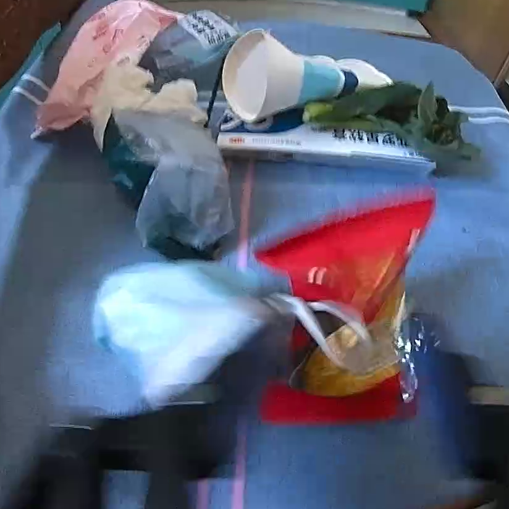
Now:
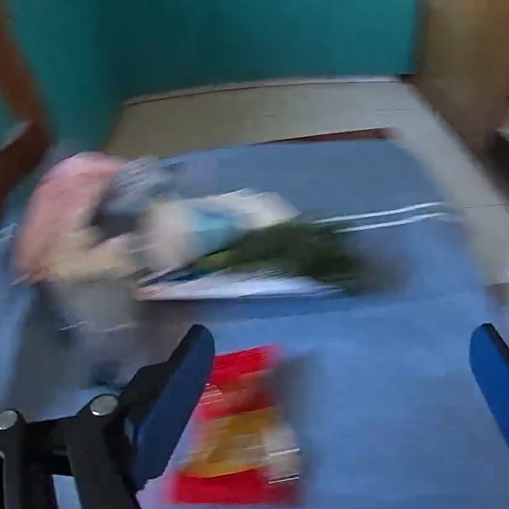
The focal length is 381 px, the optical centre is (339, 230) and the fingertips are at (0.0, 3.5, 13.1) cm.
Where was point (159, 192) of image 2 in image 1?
[232, 42]
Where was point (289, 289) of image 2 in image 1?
[395, 154]
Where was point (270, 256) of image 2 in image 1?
[370, 118]
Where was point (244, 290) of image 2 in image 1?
[350, 149]
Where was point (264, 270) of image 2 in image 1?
[363, 132]
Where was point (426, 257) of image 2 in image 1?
[505, 154]
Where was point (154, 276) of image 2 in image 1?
[237, 124]
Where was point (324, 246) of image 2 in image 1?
[441, 112]
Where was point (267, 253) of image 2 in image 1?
[367, 114]
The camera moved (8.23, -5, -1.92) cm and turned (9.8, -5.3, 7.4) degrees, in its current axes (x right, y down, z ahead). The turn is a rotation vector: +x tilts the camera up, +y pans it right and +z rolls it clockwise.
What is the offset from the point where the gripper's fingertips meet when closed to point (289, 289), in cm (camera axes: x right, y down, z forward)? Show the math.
Match in image 1: (395, 154)
Lens distortion: small
Corrected for the turn = (395, 154) rotated by (-9.8, 5.3, -7.4) degrees = (424, 211)
Shift in x = 424 - 289 = 135 px
Pixels from centre = 424 - 339 = 85 px
Depth = (focal length × move right - pixels from centre × move ahead) / shift = (381 × 8.23 - 85 × (-1.92)) / 135 = (3135.63 - (-163.2)) / 135 = 3298.83 / 135 = 24.4 cm
Right of the camera ≈ -3.3 cm
Down from the camera ≈ 3.9 cm
Offset = (right, down, depth) - fingertips = (-3.3, 3.9, 24.4) - (0.0, 3.5, 13.1) = (-3.3, 0.4, 11.3) cm
Would the fingertips close on that exact spot? no
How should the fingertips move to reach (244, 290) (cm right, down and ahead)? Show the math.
Match in image 1: (350, 149)
Lens distortion: small
Corrected for the turn = (350, 149) rotated by (-9.8, 5.3, -7.4) degrees = (379, 212)
Shift in x = 379 - 244 = 135 px
Pixels from centre = 379 - 339 = 40 px
Depth = (focal length × move right - pixels from centre × move ahead) / shift = (381 × 8.23 - 40 × (-1.92)) / 135 = (3135.63 - (-76.8)) / 135 = 3212.43 / 135 = 23.8 cm
Right of the camera ≈ -6.1 cm
Down from the camera ≈ 3.9 cm
Offset = (right, down, depth) - fingertips = (-6.1, 3.9, 23.8) - (0.0, 3.5, 13.1) = (-6.1, 0.4, 10.7) cm
Would the fingertips close on that exact spot? no
